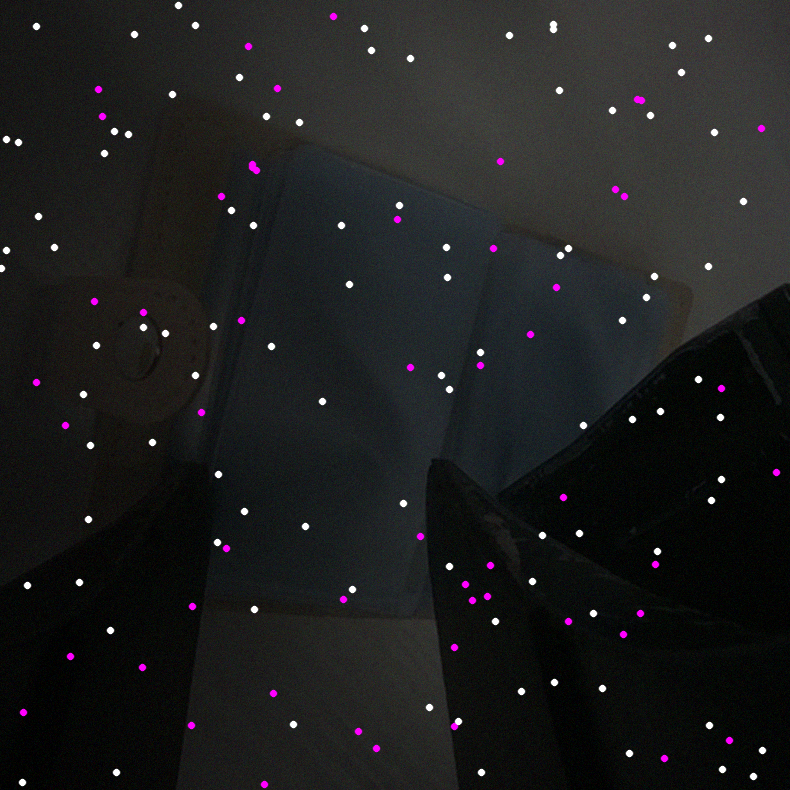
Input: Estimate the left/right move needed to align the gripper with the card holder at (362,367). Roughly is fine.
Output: right: 1 cm
